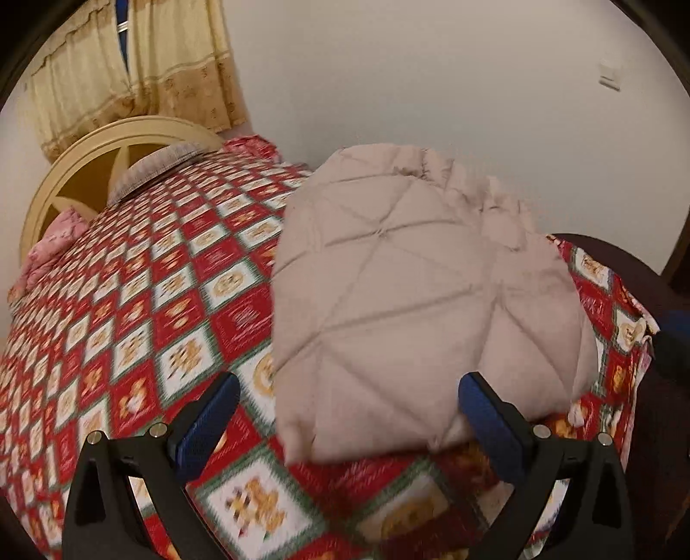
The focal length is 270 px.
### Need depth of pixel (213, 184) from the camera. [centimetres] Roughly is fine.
about 71 cm

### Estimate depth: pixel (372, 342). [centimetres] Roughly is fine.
about 14 cm

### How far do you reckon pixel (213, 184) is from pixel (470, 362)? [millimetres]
about 855 mm

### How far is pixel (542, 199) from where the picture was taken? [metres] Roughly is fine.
about 0.81 m

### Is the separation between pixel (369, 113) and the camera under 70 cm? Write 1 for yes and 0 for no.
0

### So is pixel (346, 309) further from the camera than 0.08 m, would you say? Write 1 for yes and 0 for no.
1

